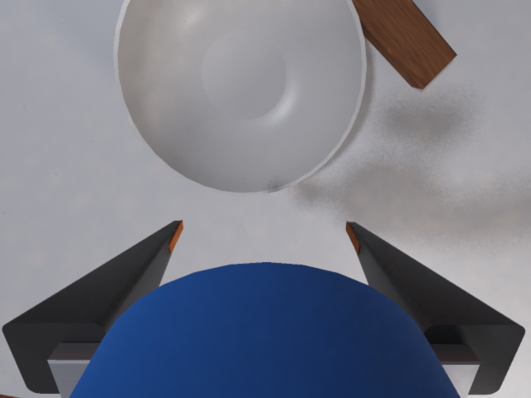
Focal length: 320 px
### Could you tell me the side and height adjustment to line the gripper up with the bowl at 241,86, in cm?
Move 2.0 cm left and 5.1 cm up.

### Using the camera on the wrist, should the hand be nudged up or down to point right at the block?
Up, toward the block.

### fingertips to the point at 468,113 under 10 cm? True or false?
False

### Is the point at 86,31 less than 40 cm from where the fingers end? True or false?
True

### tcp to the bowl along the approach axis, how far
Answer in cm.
15.7 cm in the pointing direction.

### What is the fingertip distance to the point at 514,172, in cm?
About 30.5 cm from the point at 514,172.

